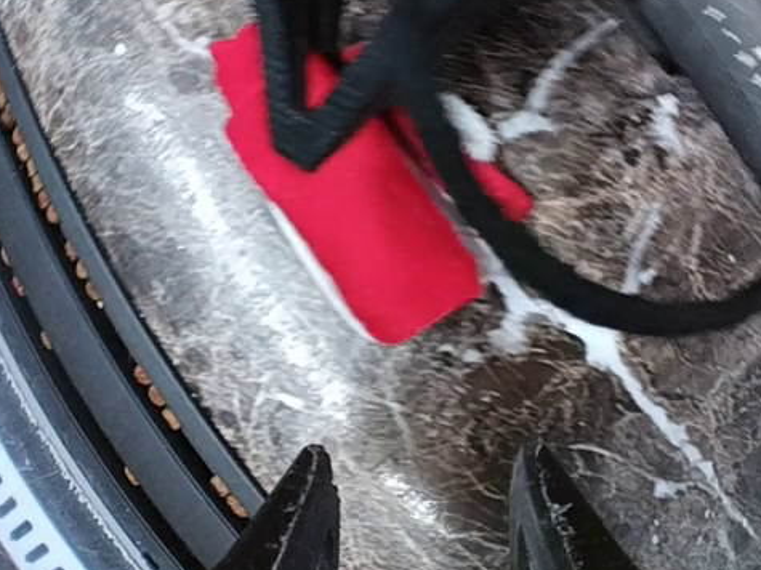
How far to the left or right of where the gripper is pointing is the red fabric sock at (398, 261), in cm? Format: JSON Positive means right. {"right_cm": -0.6}
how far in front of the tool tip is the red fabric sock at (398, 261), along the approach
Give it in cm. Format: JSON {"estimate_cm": 5.2}
